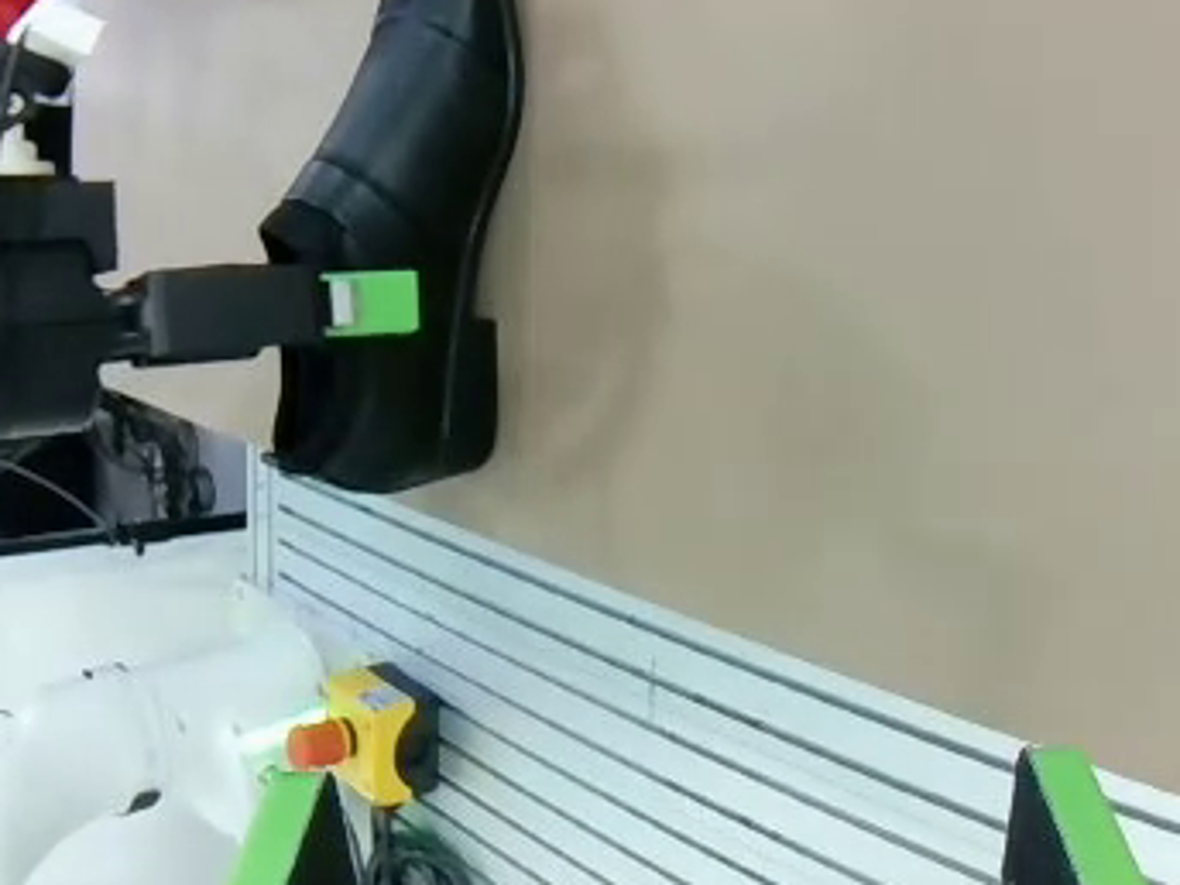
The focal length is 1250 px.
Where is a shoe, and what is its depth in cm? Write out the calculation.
Position in the image: (379, 416)
Edges: (297, 179), (495, 194)
Apparent size = √((495 − 297)² + (194 − 179)²) = 199 px
True size ≈ 8.7 cm
Depth = focal length × true size ÷ apparent size = 1250 × 8.7 ÷ 199 = 54.6 cm
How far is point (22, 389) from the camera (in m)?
0.380
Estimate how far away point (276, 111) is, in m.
0.701
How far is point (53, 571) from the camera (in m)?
1.147
